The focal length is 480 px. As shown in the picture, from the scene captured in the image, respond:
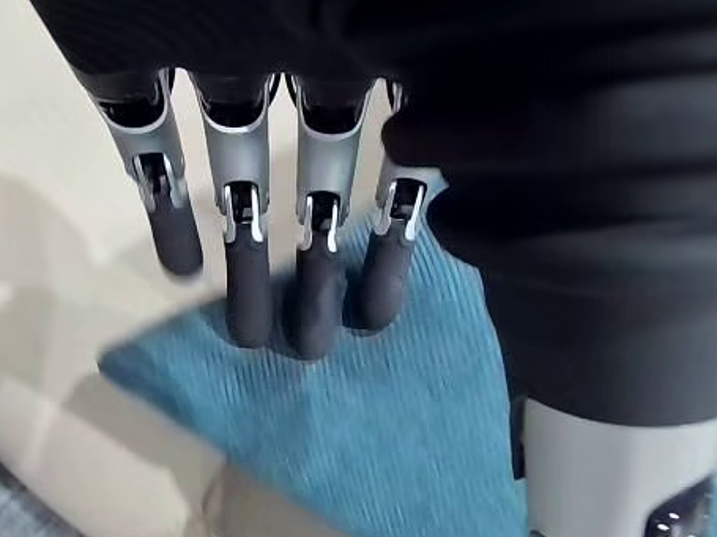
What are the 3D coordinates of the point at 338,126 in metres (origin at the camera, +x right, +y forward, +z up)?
(-0.005, 0.116, 0.034)

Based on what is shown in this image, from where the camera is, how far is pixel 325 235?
0.153m

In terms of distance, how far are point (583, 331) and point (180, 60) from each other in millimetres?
78

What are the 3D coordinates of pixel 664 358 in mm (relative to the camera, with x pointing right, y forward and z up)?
(38, 61, -11)

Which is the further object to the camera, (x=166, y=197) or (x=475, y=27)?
(x=166, y=197)

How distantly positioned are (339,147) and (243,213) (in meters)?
0.044

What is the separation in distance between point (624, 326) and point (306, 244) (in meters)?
0.109

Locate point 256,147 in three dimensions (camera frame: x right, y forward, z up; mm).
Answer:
(-30, 137, 35)

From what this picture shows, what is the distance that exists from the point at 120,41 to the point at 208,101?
37 millimetres

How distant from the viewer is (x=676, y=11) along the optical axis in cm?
4.5

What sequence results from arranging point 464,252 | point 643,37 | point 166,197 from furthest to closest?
1. point 166,197
2. point 464,252
3. point 643,37

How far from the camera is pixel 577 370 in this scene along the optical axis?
68 mm

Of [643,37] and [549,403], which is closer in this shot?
[643,37]

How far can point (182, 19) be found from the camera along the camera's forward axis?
0.074 meters

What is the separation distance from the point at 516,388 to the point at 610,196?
38 mm

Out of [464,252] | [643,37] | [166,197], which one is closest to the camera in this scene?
[643,37]

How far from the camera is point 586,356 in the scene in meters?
0.066

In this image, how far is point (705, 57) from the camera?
4.6 centimetres

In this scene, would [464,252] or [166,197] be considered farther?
[166,197]

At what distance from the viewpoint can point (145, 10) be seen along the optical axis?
2.89 inches

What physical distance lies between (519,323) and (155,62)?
0.250 feet

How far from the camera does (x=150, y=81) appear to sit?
0.340ft

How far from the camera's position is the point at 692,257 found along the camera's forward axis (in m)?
0.053
